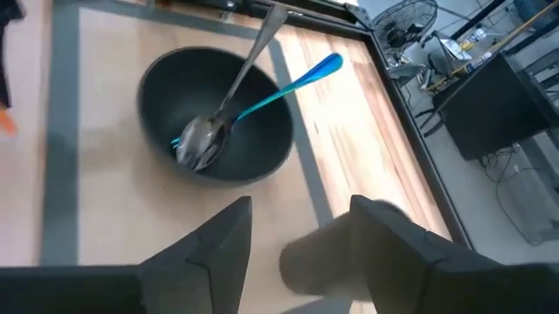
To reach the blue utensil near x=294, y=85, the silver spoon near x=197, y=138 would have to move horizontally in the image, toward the right.
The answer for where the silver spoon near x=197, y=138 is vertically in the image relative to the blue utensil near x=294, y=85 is down.
